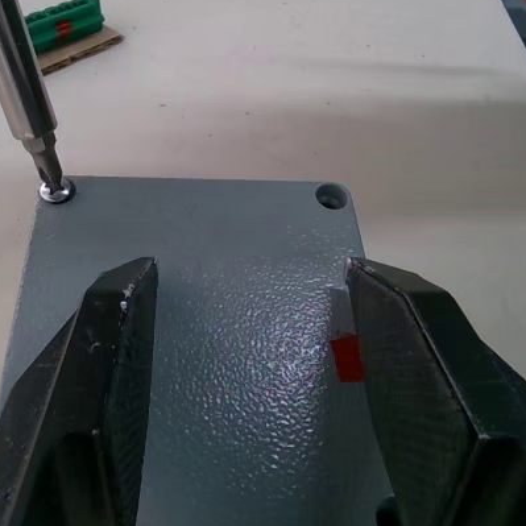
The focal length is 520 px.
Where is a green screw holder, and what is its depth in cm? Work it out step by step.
Location: (66, 23)
Edge pixels: (59, 4), (73, 39)
Size in the image = sqrt((73 - 59)^2 + (39 - 4)^2) = 38 px
Physical size: about 1.5 cm
Depth = focal length * physical size / size in the image = 520 * 1.5 / 38 = 20.5 cm
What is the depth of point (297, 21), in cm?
25.4
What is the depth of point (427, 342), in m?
0.067
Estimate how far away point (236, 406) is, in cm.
8.8
